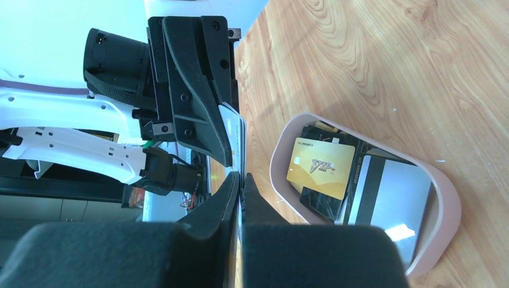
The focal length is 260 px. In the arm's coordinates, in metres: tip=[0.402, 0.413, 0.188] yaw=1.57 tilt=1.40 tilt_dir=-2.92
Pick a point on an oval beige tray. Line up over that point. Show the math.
Oval beige tray: pixel (442, 214)
Where the gripper would land: (372, 204)
Offset right in the image ≈ 0.057 m
Offset up in the image ≈ -0.018 m
Image right, in the arm's axes = (cos(yaw), sin(yaw)) = (cos(1.57), sin(1.57)) = (0.001, 1.000)
Image up, in the arm's axes = (-sin(yaw), cos(yaw)) = (-1.000, 0.001)
Move = offset right × image right + offset up × image up = 0.057 × (0.001, 1.000) + (-0.018) × (-1.000, 0.001) = (0.018, 0.057) m
Target = tip + move = (0.402, 0.413) + (0.018, 0.057) = (0.420, 0.470) m
Length of the move = √(0.018² + 0.057²) = 0.060 m
Already lined up (within 0.02 m)? 0.060 ≥ 0.02, so no
